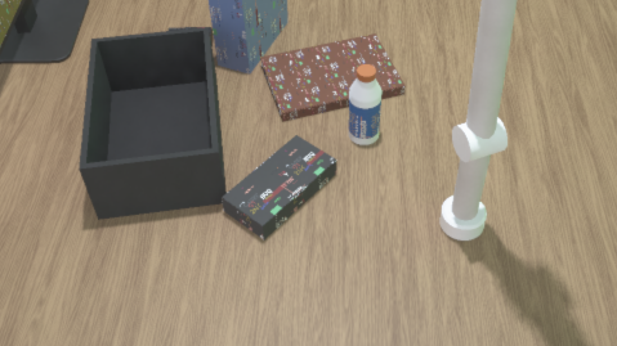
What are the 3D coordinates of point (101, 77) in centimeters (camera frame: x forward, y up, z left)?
(126.5, 16.3, 35.3)

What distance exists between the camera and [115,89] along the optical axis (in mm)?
1348

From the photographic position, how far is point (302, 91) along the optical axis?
4.304 feet

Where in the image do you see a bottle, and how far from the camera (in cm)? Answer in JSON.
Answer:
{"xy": [365, 106], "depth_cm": 118.3}

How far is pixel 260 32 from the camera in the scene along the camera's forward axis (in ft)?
4.479

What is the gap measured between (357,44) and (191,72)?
1.040ft

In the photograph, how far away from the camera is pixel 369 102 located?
1177mm

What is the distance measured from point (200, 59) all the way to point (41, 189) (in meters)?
0.348

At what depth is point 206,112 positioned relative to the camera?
1.310m

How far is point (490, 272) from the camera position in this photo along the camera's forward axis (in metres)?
1.081

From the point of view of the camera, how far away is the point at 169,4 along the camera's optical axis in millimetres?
1526

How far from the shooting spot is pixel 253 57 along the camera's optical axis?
1366 mm

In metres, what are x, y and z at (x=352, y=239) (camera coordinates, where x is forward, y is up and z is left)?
(1.125, -0.101, -0.067)
